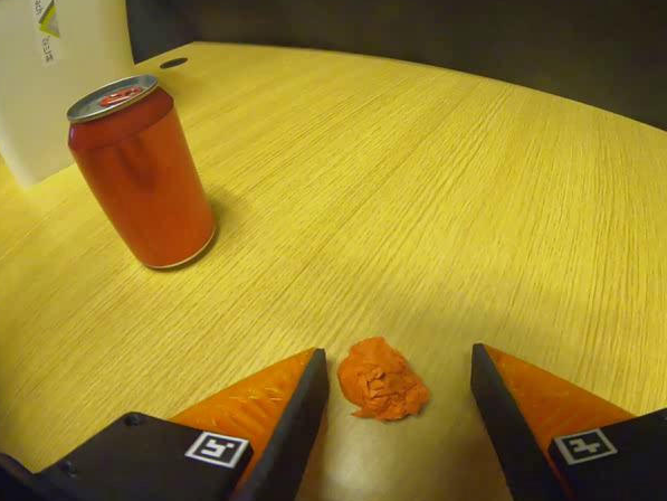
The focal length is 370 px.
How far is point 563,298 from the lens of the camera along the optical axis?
168 millimetres

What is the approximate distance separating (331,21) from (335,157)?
324mm

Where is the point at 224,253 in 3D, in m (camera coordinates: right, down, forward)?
(-0.068, 0.003, 0.216)

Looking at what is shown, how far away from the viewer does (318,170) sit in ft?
0.869

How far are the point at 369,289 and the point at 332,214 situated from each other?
0.224ft

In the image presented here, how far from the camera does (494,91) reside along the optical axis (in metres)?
0.352

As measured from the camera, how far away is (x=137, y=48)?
1.881 ft

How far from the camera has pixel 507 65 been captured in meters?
0.349

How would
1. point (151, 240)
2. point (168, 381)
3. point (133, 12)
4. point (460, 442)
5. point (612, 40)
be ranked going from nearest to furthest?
point (460, 442) → point (168, 381) → point (151, 240) → point (612, 40) → point (133, 12)

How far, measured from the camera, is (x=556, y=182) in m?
0.233

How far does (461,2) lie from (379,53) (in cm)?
15.7

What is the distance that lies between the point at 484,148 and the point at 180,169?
0.235 metres

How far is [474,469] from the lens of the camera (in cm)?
11.7

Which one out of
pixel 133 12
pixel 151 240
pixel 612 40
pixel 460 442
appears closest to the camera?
pixel 460 442

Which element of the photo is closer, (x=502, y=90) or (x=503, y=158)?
(x=503, y=158)

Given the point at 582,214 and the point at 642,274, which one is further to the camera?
the point at 582,214

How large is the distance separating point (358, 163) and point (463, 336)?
0.550ft

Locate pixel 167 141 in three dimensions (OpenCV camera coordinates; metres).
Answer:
(-0.085, -0.057, 0.156)

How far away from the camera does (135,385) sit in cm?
15.6

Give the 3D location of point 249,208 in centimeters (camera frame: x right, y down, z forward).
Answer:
(-5.9, -3.1, 24.2)

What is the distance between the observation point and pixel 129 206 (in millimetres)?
163

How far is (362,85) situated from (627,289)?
359 millimetres

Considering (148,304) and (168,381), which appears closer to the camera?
(168,381)
